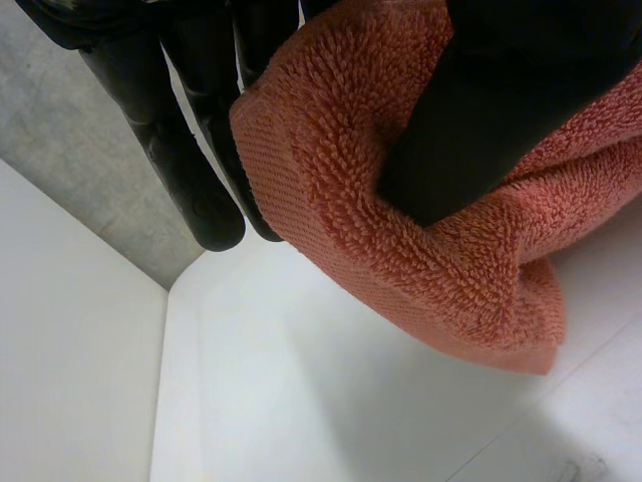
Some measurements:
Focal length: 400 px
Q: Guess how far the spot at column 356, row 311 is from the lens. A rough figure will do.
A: ~32cm
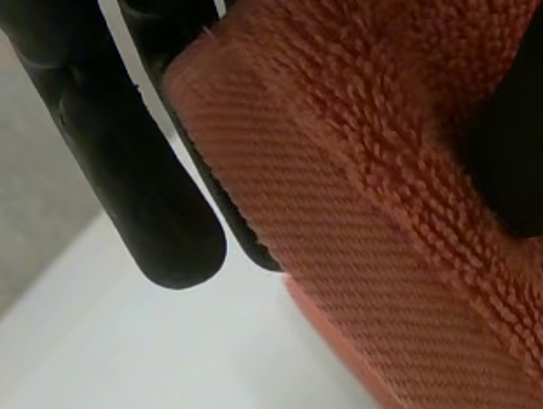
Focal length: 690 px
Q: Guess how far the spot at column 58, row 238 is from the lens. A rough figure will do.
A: ~64cm
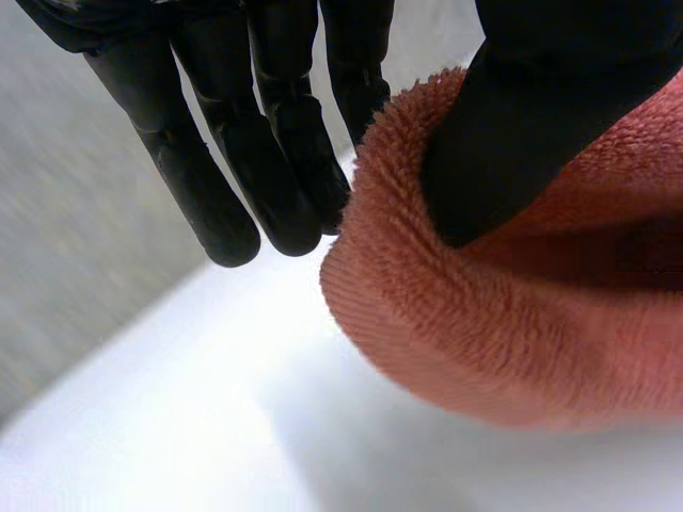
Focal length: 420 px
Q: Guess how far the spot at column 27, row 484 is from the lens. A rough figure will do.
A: ~44cm
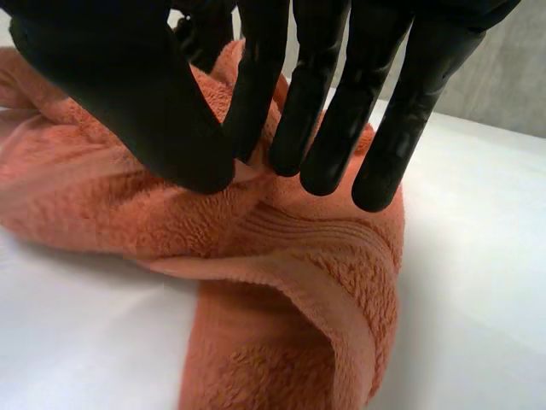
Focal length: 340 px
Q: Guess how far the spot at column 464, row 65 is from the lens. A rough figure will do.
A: ~57cm
